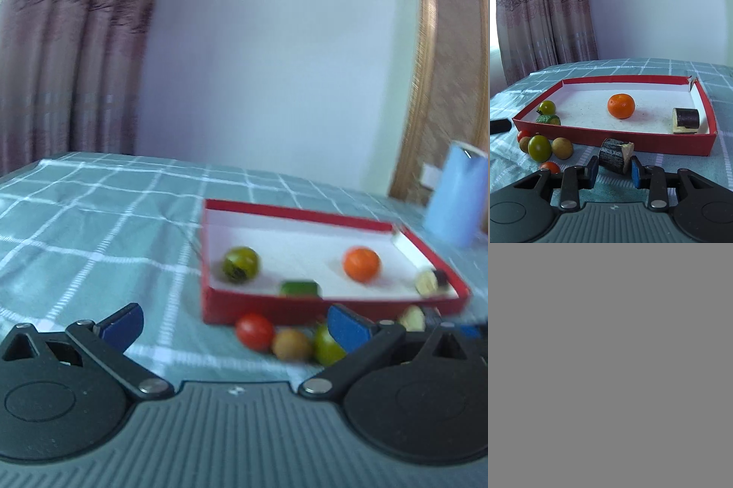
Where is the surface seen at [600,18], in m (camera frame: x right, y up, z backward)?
(-0.105, 0.927, -1.153)

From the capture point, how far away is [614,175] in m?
0.160

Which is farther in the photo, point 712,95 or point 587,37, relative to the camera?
point 587,37

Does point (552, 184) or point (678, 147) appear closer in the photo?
point (552, 184)

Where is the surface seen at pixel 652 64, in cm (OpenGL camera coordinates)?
(15.1, 21.1, -52.4)

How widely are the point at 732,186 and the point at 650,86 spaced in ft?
0.837

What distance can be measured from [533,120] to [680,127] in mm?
263

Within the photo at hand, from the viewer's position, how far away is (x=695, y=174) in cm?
7.8

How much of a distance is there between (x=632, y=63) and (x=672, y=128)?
0.414 meters

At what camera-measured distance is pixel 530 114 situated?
0.915ft

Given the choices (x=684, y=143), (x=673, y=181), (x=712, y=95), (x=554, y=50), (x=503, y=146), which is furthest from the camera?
(x=554, y=50)

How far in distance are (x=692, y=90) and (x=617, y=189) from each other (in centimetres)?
25.5

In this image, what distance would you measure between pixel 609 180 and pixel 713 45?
1.087m

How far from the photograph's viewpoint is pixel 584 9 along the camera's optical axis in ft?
3.683

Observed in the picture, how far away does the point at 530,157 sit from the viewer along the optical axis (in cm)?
19.6

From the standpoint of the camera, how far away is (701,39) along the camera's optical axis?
804 millimetres

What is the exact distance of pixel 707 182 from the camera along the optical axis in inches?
2.59

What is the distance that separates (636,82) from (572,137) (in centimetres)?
19.6

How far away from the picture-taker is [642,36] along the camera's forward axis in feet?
3.466

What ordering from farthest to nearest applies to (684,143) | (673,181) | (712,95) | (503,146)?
1. (712,95)
2. (503,146)
3. (684,143)
4. (673,181)

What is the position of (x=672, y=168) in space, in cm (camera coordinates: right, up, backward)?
(6.7, -5.2, -15.5)

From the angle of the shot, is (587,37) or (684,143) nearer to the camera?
(684,143)

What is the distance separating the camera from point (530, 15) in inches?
29.08
